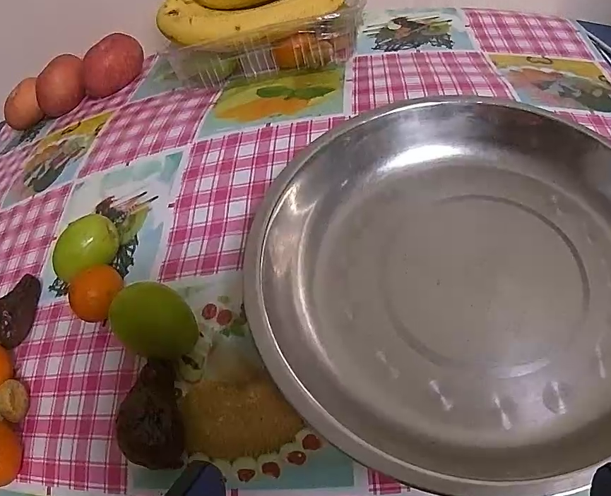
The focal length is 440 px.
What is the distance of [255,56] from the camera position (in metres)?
0.38

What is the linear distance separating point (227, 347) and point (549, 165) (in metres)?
0.22

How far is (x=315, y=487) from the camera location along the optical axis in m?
0.17

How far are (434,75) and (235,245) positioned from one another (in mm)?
220

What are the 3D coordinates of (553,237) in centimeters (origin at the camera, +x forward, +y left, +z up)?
(22.1, -14.1, 1.1)

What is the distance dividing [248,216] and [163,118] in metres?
0.18

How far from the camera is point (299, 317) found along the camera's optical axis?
209mm

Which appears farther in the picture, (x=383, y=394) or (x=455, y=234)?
(x=455, y=234)

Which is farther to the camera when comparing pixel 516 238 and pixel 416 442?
pixel 516 238

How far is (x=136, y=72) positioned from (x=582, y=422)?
22.00 inches

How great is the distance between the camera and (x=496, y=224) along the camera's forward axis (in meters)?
0.24

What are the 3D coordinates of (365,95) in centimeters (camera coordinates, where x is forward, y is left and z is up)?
(33.0, -4.2, 12.3)

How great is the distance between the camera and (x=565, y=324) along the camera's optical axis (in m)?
0.19

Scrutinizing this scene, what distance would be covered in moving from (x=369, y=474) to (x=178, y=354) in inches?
4.41

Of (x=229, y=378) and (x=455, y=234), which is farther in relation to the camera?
(x=455, y=234)

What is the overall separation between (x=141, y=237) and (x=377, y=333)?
18.2cm

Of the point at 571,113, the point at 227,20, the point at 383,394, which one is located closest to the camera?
the point at 383,394

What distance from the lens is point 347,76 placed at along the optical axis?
362 mm

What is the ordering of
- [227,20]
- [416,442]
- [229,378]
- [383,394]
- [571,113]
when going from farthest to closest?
1. [227,20]
2. [571,113]
3. [229,378]
4. [383,394]
5. [416,442]

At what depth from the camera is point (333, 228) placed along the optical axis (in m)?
0.25

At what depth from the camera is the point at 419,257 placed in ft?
0.76

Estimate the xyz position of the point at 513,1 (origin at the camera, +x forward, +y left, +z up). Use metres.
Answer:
(0.429, -0.226, 0.319)

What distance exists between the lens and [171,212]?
29.8 cm
